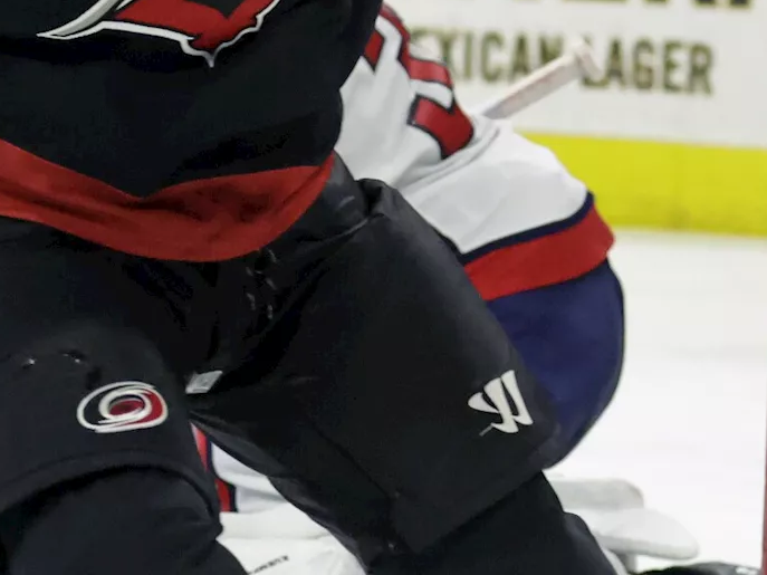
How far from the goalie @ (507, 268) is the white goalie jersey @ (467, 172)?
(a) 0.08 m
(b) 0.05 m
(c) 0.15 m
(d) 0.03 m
c
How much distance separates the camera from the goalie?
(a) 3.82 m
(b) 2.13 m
a
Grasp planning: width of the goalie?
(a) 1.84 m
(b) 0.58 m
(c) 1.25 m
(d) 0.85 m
b
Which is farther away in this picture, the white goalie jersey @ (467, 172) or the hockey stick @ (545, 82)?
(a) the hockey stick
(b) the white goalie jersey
a
